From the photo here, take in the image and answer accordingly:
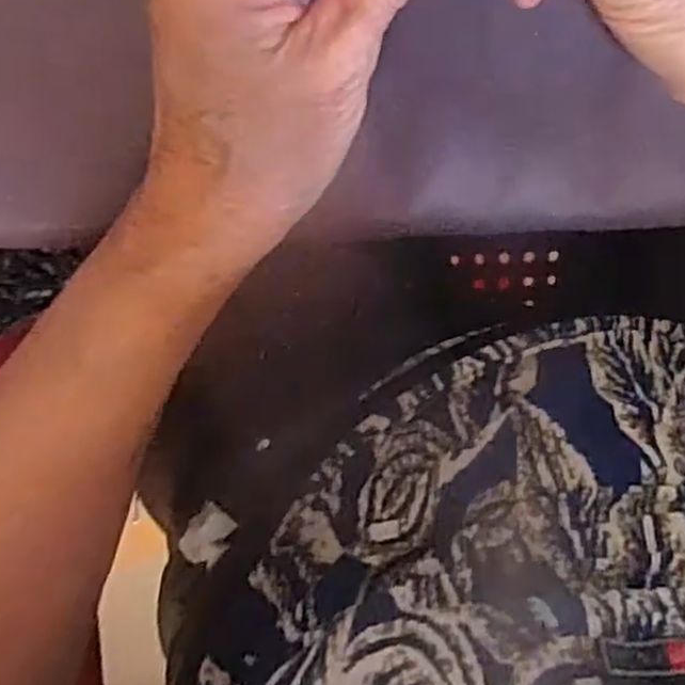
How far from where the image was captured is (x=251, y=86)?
0.670ft

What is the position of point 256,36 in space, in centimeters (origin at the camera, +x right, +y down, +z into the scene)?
(-2.1, -7.8, 19.7)

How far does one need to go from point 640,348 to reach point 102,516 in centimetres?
20.5

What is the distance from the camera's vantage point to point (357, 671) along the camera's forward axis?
228 mm

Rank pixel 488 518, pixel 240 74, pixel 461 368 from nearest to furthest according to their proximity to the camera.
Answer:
1. pixel 240 74
2. pixel 488 518
3. pixel 461 368

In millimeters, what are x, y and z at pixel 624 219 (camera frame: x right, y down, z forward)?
(108, -47, 282)

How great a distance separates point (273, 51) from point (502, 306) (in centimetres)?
22.8

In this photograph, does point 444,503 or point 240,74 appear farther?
point 444,503

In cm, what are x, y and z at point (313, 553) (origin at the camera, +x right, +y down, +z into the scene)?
(-0.6, 7.3, 30.8)

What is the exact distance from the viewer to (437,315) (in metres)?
0.398

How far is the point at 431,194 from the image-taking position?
0.912 ft

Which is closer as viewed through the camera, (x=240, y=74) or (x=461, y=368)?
(x=240, y=74)

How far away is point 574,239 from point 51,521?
9.99 inches

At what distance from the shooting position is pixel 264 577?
1.050 feet

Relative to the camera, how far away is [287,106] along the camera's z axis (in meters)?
0.207

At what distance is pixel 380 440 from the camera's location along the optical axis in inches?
12.13

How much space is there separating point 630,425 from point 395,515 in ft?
0.291

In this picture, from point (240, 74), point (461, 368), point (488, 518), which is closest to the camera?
point (240, 74)

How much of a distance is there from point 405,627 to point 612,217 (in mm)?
156

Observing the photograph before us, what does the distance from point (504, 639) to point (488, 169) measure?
0.152 m

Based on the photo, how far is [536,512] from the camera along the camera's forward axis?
0.269 m

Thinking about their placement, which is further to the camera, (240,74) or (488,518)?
(488,518)

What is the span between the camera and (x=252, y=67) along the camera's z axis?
0.660 ft
